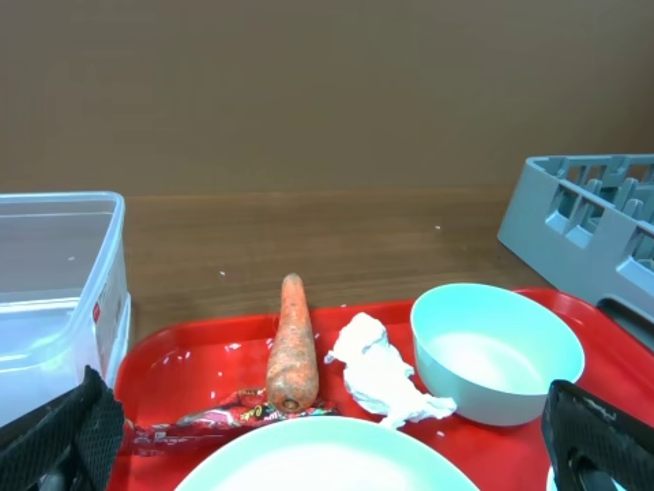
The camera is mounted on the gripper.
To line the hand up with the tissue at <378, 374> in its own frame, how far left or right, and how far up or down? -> Right by 31 millimetres; down by 135 millimetres
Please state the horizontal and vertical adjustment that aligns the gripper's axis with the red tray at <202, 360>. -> Left by 97 millimetres; down by 150 millimetres
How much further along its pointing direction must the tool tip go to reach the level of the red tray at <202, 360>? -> 189 millimetres
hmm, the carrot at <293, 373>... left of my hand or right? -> Left
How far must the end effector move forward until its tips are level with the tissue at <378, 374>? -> 159 millimetres
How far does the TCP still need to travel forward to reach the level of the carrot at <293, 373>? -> 149 millimetres
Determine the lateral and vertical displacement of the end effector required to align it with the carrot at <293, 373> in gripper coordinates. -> Left by 24 millimetres; down by 126 millimetres
